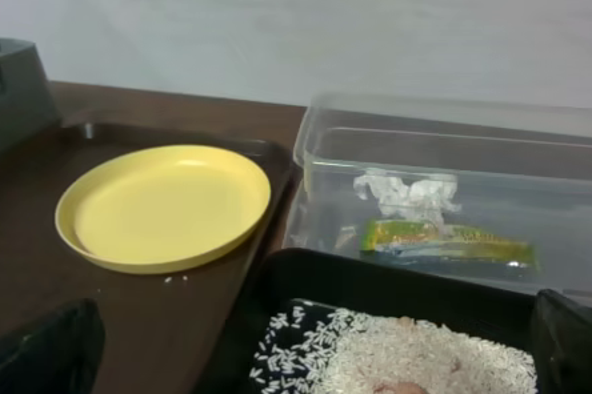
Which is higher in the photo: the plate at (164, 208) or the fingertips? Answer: The plate at (164, 208).
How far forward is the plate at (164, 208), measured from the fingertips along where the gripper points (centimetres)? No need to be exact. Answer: About 28 cm.
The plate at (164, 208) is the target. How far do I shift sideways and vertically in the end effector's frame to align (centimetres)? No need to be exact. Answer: 13 cm to the left, 12 cm down.
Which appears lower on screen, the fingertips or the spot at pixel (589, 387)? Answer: The spot at pixel (589, 387).
